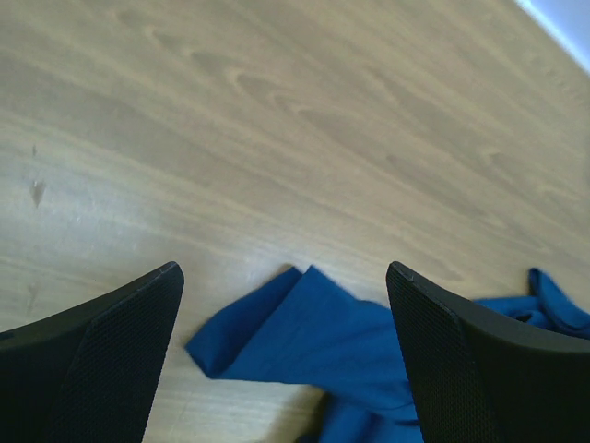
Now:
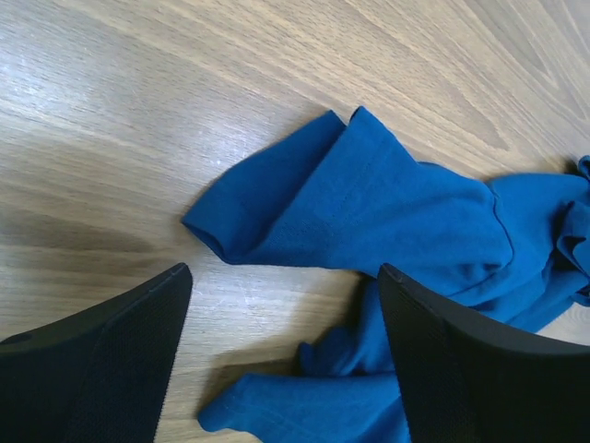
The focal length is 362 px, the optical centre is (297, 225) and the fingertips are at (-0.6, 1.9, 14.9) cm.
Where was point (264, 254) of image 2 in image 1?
[236, 372]
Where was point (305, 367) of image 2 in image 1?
out of view
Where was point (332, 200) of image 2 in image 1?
[285, 333]
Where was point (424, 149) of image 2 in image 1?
[376, 286]
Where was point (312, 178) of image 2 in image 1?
[270, 317]
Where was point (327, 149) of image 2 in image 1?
[284, 297]
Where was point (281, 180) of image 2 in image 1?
[255, 318]
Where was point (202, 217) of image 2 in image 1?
[196, 345]
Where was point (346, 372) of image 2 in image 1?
out of view
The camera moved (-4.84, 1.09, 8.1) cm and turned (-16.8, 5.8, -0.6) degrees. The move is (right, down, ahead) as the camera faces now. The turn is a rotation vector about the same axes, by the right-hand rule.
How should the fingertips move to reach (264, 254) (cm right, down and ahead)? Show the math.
Same point in image 1: (236, 372)
Lens distortion: small
Corrected for the turn = (236, 372) rotated by (16.8, -5.8, 0.6) degrees = (202, 260)
Shift in x = 202 - 264 = -62 px
Pixels from centre = 202 - 297 = -95 px
Depth = (focal length * move right - pixels from centre * move ahead) / shift = (362 * (-4.84) - (-95) * 8.1) / (-62) = (-1752.08 - (-769.5)) / (-62) = -982.58 / (-62) = 15.8 cm
Right of the camera = (x - centre x) * depth / focal length = (264 - 297) * 15.8 / 362 = -1.4 cm
Down from the camera = (y - centre y) * depth / focal length = (254 - 225) * 15.8 / 362 = 1.3 cm
From the fingertips = (right, down, depth) - fingertips = (-1.4, 1.3, 15.8) - (-0.6, 1.9, 14.9) = (-0.8, -0.6, 0.9) cm
Between the fingers? maybe
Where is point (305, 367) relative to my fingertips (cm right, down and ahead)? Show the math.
Same point in image 1: out of view, so can't triangulate
Depth ≈ 20.6 cm
Right of the camera = (x - centre x) * depth / focal length = (305 - 297) * 20.6 / 362 = 0.5 cm
Down from the camera = (y - centre y) * depth / focal length = (367 - 225) * 20.6 / 362 = 8.1 cm
From the fingertips = (right, down, depth) - fingertips = (0.5, 8.1, 20.6) - (-0.6, 1.9, 14.9) = (1.1, 6.2, 5.7) cm
Between the fingers? no
